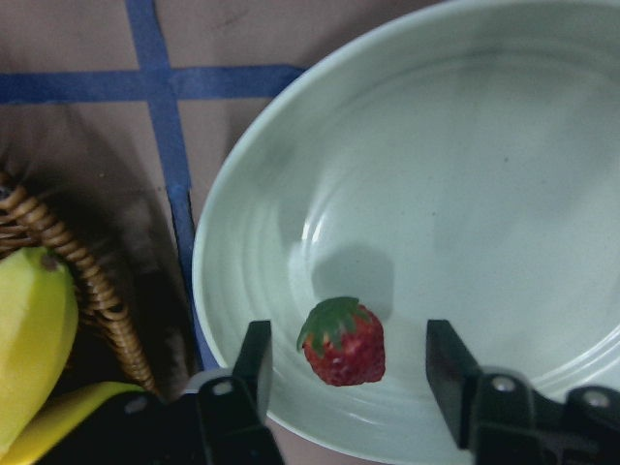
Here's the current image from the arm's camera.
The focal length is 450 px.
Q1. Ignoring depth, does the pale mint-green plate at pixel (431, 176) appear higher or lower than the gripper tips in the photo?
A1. Higher

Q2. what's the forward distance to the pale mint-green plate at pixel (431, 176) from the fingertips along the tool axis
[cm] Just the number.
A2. 0.5

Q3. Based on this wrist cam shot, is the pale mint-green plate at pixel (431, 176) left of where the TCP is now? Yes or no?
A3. No

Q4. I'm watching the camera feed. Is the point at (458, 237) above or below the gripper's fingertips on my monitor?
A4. Above

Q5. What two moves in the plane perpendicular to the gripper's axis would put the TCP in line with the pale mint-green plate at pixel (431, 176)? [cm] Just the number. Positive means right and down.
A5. [2.7, -5.7]

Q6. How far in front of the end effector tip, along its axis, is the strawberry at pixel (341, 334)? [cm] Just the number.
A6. 1.0

